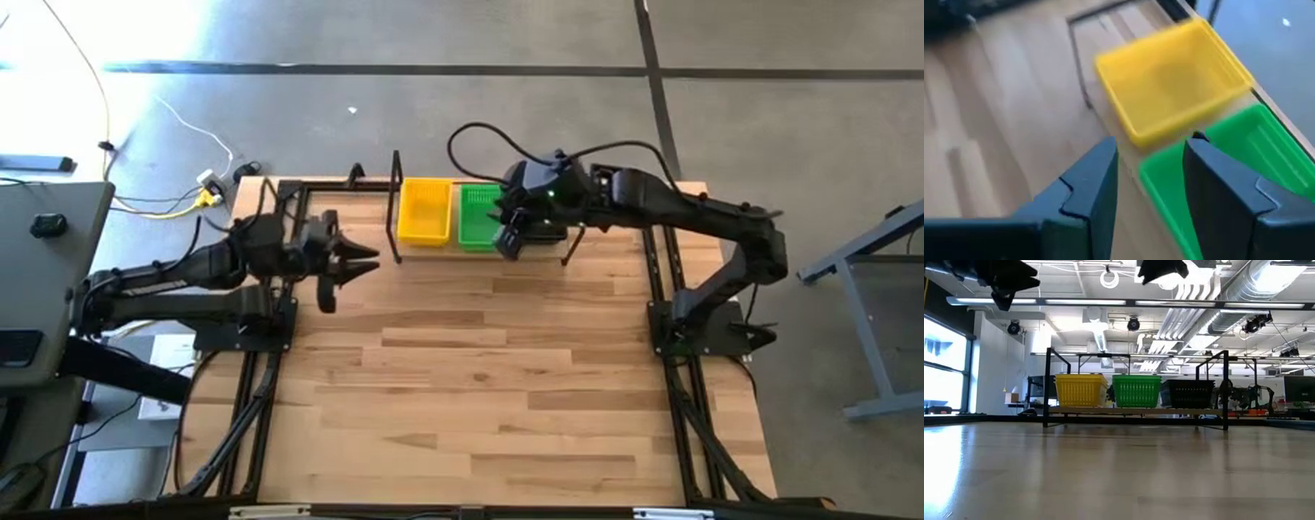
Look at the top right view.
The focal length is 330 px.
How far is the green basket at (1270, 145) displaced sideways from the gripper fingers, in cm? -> About 15.3cm right, I think.
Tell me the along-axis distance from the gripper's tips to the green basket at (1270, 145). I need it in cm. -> Approximately 22.2cm.
